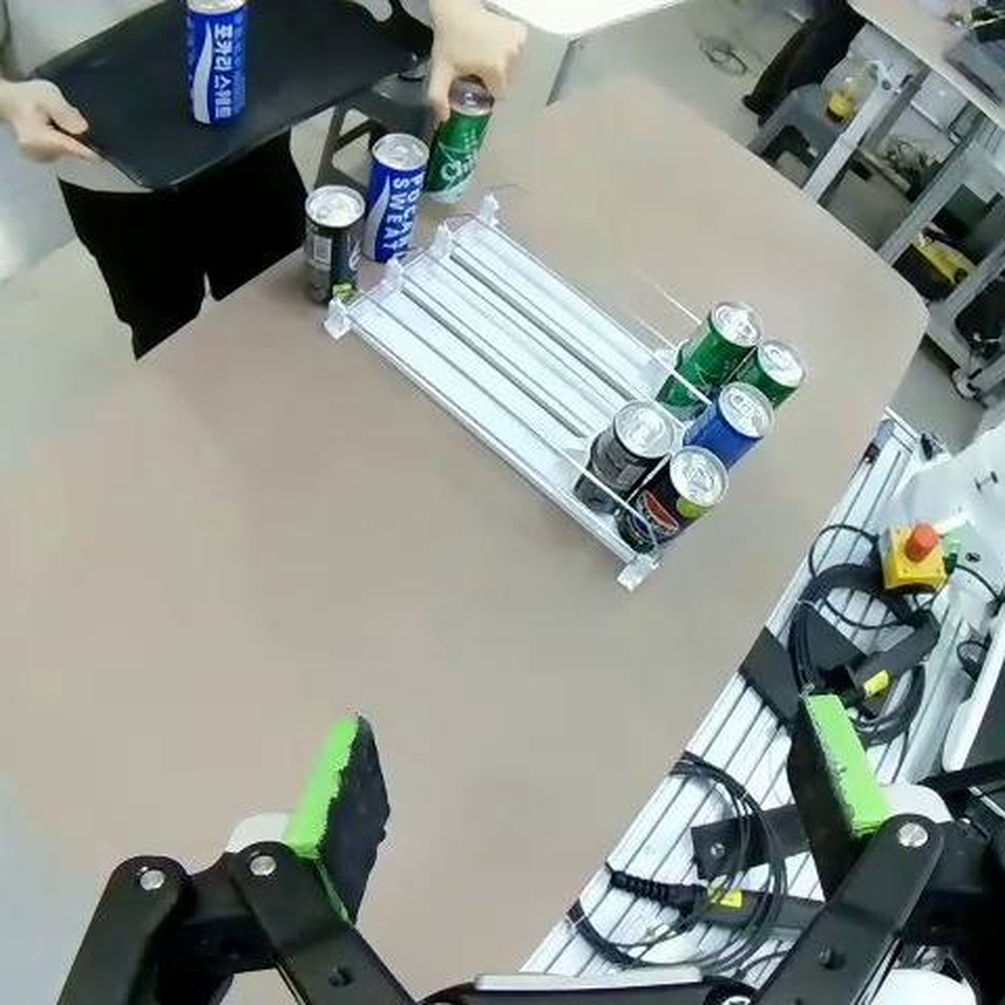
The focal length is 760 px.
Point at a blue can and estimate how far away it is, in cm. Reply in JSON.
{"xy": [735, 419], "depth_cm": 59.9}
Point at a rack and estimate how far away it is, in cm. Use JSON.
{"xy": [472, 315], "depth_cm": 74.1}
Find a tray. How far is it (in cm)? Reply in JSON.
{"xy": [313, 51], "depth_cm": 67.3}
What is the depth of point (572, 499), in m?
0.681
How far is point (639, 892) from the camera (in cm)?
69.0
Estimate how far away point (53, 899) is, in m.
1.090
